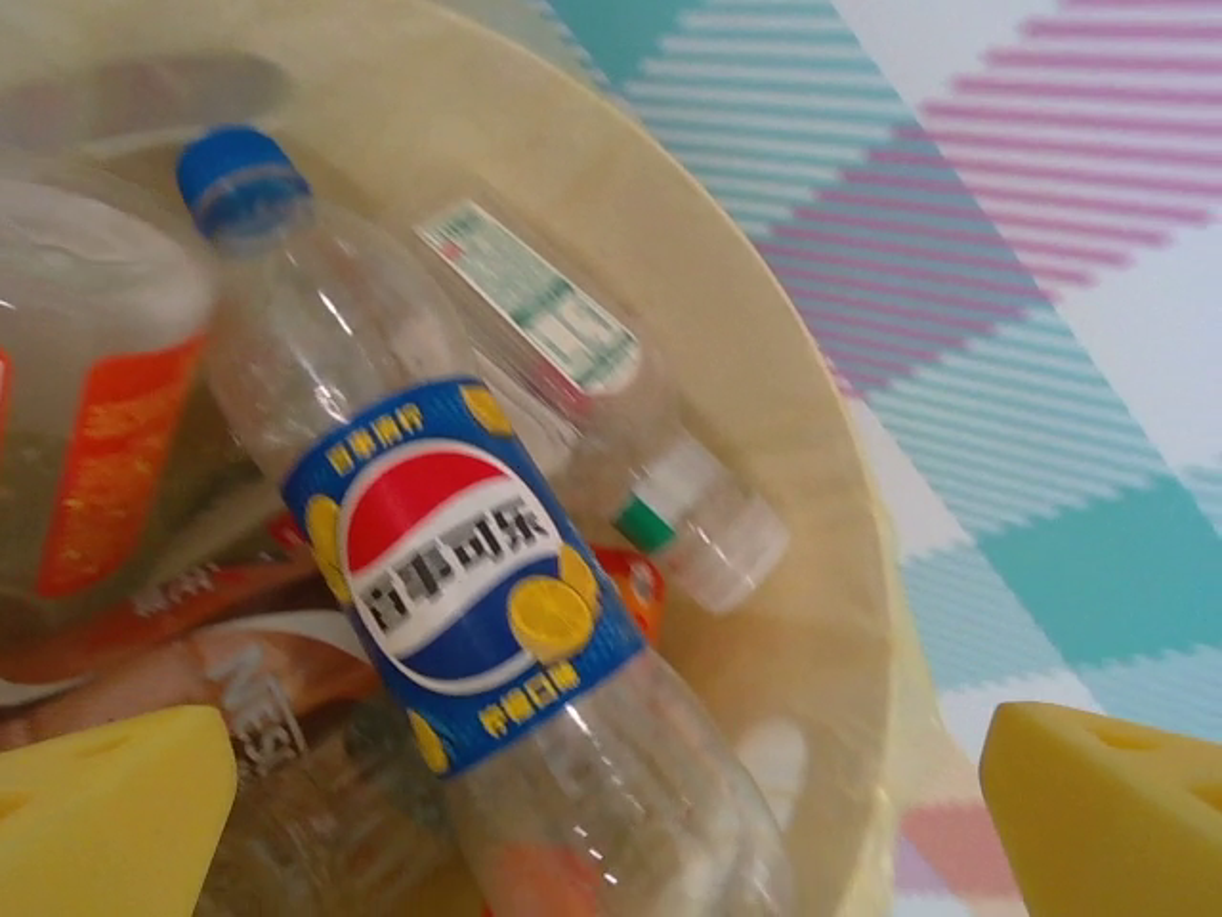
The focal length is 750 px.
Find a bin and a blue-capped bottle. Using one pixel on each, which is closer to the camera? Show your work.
Bin: at (396, 96), depth: about 21.8 cm
Blue-capped bottle: at (596, 793), depth: about 14.2 cm
Compare the depths: 14.2 < 21.8
Answer: blue-capped bottle
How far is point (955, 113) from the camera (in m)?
0.265
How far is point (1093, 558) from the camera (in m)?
0.331
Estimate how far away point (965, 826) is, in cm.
47.1
